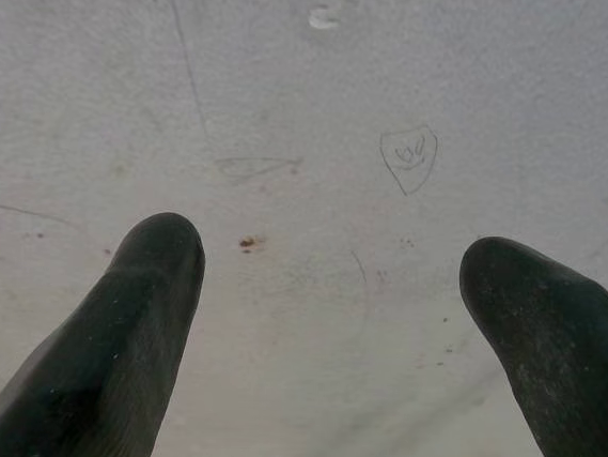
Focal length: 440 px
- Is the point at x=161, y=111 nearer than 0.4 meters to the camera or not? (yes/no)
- Yes.
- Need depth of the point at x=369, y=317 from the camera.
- Depth: 0.298 meters.
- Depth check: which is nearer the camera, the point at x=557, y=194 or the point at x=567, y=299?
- The point at x=567, y=299 is nearer the lens.
